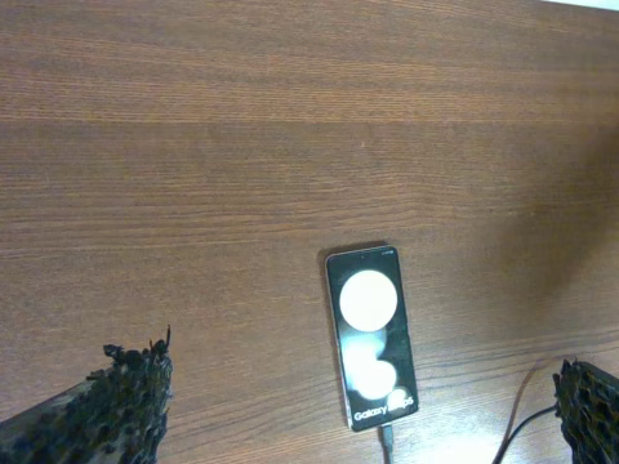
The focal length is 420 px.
Operator: Where does the phone seen at (364, 270) sit laterally compared with the fingertips?
Robot: 0.007 metres left.
Operator: How much more must the gripper move forward for its fingers to be level with the phone seen at (364, 270)?
A: 0.265 metres B: 0.436 metres
Robot: A
